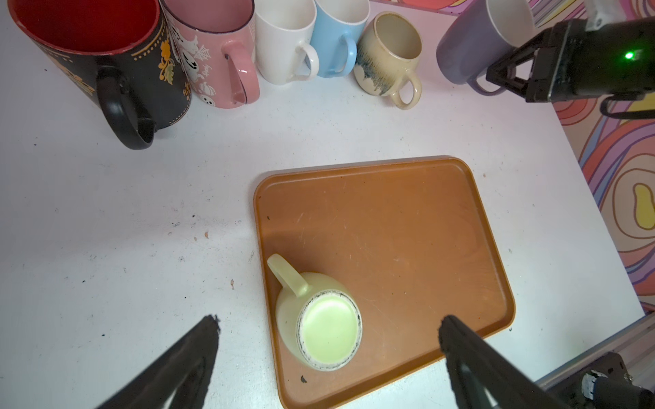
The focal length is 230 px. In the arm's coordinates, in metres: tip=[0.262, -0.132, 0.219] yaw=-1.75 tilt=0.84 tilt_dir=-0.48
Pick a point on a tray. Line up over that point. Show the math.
Tray: at (408, 226)
Where the gripper would land: (284, 304)
Offset right in the picture: about 0.193 m
Offset up in the picture: about 0.095 m
Picture right, in the arm's axes = (cos(yaw), sin(yaw)) = (cos(-1.75), sin(-1.75)) = (-0.178, -0.984)
Picture up, in the arm's axes = (-sin(yaw), cos(yaw)) = (0.984, -0.178)
Move = offset right * picture right + offset up * picture up = 0.193 * (-0.178, -0.984) + 0.095 * (0.984, -0.178) = (0.059, -0.207) m
Target = tip + move = (0.262, -0.132) + (0.059, -0.207) = (0.321, -0.339) m
Distance to move = sqrt(0.059^2 + (-0.207)^2) = 0.215 m
Lined up to begin with (within 0.02 m)? 0.215 >= 0.02, so no
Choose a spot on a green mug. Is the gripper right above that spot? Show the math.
Green mug: at (321, 330)
Where the gripper would land: (284, 304)
Offset right in the picture: about 0.026 m
Offset up in the picture: about -0.018 m
Picture right, in the arm's axes = (cos(yaw), sin(yaw)) = (cos(-1.75), sin(-1.75)) = (-0.178, -0.984)
Picture up, in the arm's axes = (-sin(yaw), cos(yaw)) = (0.984, -0.178)
Move = offset right * picture right + offset up * picture up = 0.026 * (-0.178, -0.984) + (-0.018) * (0.984, -0.178) = (-0.022, -0.022) m
Target = tip + move = (0.262, -0.132) + (-0.022, -0.022) = (0.240, -0.154) m
Distance to move = sqrt((-0.022)^2 + (-0.022)^2) = 0.031 m
Lined up (within 0.02 m)? 0.031 >= 0.02, so no
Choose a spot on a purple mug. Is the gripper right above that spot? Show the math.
Purple mug: at (468, 46)
Where the gripper would land: (284, 304)
Offset right in the picture: about 0.216 m
Offset up in the picture: about 0.297 m
Picture right, in the arm's axes = (cos(yaw), sin(yaw)) = (cos(-1.75), sin(-1.75)) = (-0.178, -0.984)
Picture up, in the arm's axes = (-sin(yaw), cos(yaw)) = (0.984, -0.178)
Move = offset right * picture right + offset up * picture up = 0.216 * (-0.178, -0.984) + 0.297 * (0.984, -0.178) = (0.254, -0.265) m
Target = tip + move = (0.262, -0.132) + (0.254, -0.265) = (0.516, -0.397) m
Distance to move = sqrt(0.254^2 + (-0.265)^2) = 0.367 m
Lined up (within 0.02 m)? 0.367 >= 0.02, so no
